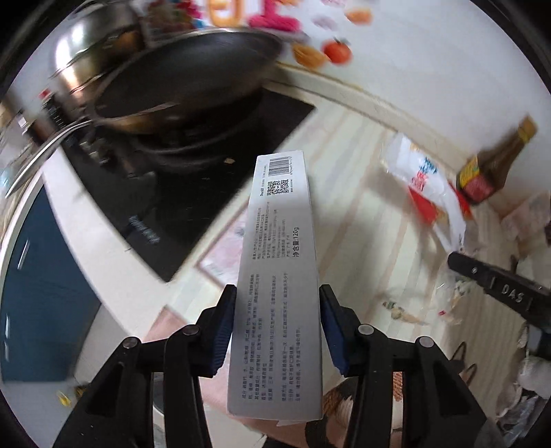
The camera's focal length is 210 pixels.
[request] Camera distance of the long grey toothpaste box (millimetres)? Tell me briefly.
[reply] Around 121 millimeters.
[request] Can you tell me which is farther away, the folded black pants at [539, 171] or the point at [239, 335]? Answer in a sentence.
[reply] This photo doesn't show any folded black pants.
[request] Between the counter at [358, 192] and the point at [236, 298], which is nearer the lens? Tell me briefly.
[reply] Should be the point at [236, 298].
